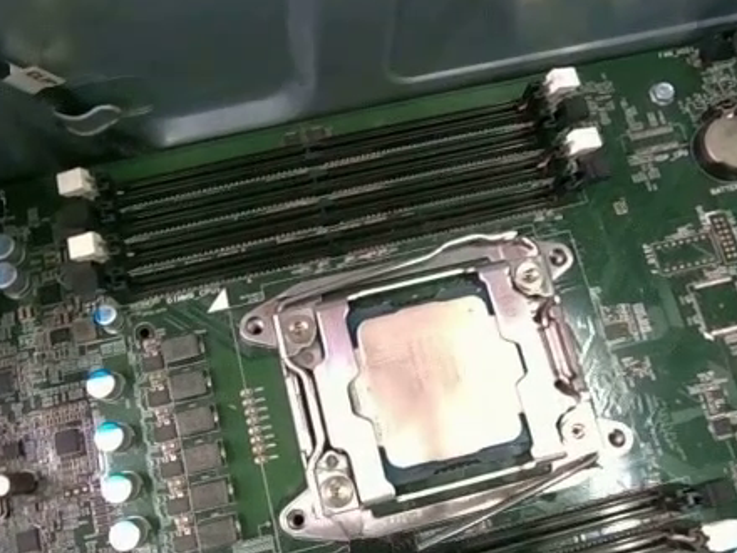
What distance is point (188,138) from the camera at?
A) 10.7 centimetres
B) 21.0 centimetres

B

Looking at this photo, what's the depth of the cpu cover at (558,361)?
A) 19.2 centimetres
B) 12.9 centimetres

A

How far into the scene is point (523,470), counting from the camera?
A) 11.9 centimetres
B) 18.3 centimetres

B

